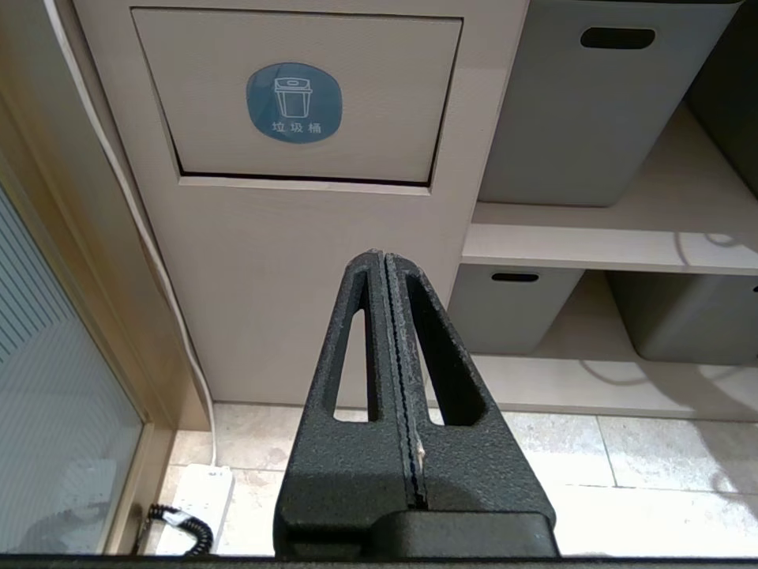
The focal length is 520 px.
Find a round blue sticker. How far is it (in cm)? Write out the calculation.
Location: (294, 93)
Edges: (247, 103), (341, 103)
Size in pixels = 341 − 247 = 94 px
Physical size ≈ 9.9 cm
Distance from the camera = focal length × physical size ÷ size in pixels = 520 × 9.9 ÷ 94 = 54.8 cm
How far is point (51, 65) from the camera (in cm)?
47.1
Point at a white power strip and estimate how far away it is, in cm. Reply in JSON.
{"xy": [202, 496], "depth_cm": 90.2}
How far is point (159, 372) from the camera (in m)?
0.861
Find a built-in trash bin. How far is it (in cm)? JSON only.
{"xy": [609, 60], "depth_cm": 57.8}
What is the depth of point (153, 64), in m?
0.509
